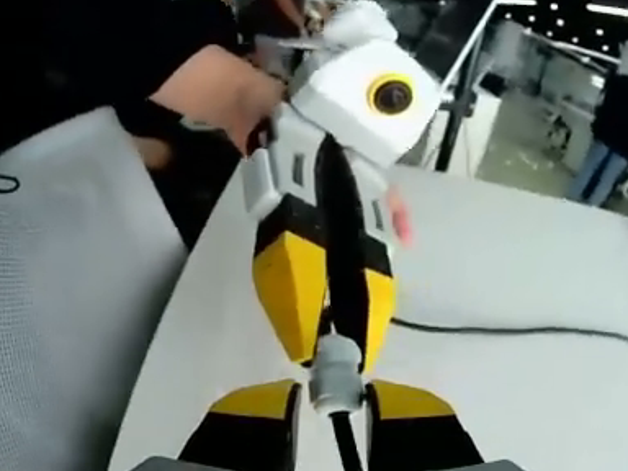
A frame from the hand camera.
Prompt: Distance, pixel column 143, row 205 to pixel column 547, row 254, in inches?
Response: About 21.9 in, straight-line.

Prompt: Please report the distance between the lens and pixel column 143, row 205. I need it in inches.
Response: Around 13.0 in.

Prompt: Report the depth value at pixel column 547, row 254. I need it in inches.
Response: About 17.9 in from the camera.

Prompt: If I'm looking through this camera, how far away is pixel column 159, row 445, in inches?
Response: The camera is 7.6 in from pixel column 159, row 445.

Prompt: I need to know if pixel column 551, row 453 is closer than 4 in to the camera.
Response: No.

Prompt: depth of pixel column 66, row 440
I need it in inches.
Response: Around 7.0 in.

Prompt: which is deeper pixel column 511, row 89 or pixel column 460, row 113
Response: Pixel column 511, row 89 is further away.

